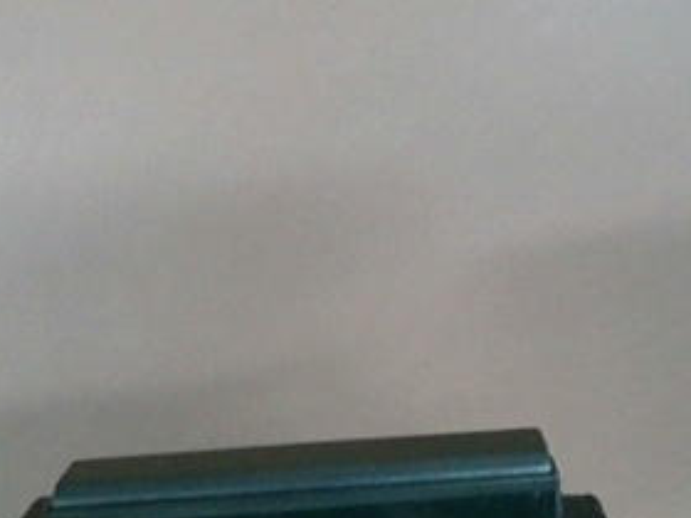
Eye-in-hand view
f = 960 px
**In terms of distance from the camera, does pixel (117, 467) exceed pixel (260, 144)? Write 1 for yes and 0 for no.**
0

**Tell me how far it is between pixel (260, 144) and pixel (3, 225). (Unit: inches) Roughly is fine. Don't use digits.**
Three inches.

**If I'm looking through this camera, how far away is pixel (620, 457) (inches)? Roughly is fine. Don't use digits.**
Eleven inches.

**Report the point-to-point distance between pixel (620, 457) and pixel (628, 144). (Unit: inches) Roughly is fine. Don't use digits.**
Four inches.

**Estimate how far from the lens pixel (356, 127) is. (Unit: inches) Roughly is fine. Don't use digits.**
Eleven inches.

